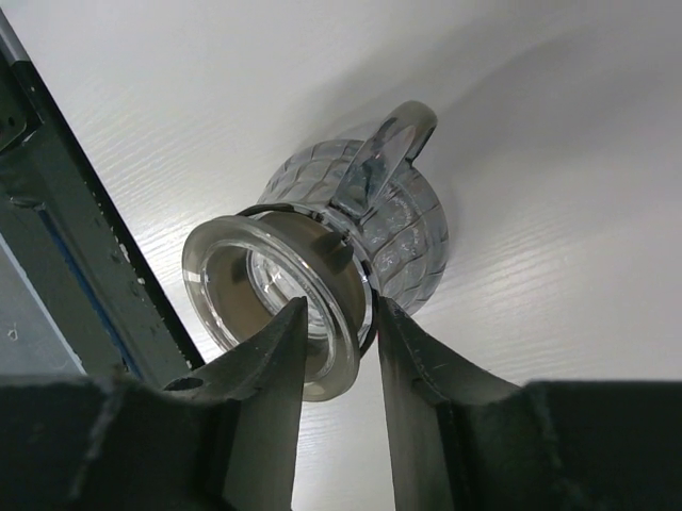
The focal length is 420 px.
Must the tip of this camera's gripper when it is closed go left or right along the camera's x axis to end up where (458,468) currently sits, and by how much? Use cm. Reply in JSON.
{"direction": "right", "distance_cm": 1.6}

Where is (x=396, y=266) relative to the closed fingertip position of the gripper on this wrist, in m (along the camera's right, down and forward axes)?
(0.023, -0.013, 0.025)

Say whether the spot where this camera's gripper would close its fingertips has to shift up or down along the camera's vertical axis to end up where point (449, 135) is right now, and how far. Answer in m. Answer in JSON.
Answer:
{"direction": "up", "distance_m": 0.080}

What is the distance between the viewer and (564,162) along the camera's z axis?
0.661 ft

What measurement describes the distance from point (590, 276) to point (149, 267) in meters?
0.296

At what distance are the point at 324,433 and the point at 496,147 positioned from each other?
9.18 inches

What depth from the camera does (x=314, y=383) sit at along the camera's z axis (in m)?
0.152

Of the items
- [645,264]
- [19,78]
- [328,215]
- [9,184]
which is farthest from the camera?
[9,184]

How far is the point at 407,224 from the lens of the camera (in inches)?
7.14

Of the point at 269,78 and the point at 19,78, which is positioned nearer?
the point at 269,78

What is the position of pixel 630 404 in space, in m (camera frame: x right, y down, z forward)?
(0.023, 0.012, 0.034)

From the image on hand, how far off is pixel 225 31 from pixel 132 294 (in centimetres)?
20.9

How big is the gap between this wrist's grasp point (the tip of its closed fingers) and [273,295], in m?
0.034

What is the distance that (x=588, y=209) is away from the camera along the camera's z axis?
20.5cm

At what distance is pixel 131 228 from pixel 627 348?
0.330m

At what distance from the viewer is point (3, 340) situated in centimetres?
40.4

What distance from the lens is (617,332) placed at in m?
0.219

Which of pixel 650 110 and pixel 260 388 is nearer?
pixel 260 388

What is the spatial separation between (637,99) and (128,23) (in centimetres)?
28.4

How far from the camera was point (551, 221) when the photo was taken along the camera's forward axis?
212mm

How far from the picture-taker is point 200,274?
160 millimetres

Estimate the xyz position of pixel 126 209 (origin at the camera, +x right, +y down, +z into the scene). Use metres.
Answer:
(-0.162, -0.036, 0.305)

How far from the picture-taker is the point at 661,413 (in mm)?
33

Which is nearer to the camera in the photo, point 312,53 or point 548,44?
point 548,44

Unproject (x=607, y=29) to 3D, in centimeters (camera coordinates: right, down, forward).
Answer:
(11.4, -10.0, 18.0)

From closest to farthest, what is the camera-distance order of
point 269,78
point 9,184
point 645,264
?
point 645,264
point 269,78
point 9,184

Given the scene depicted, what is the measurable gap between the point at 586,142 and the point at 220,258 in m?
0.175
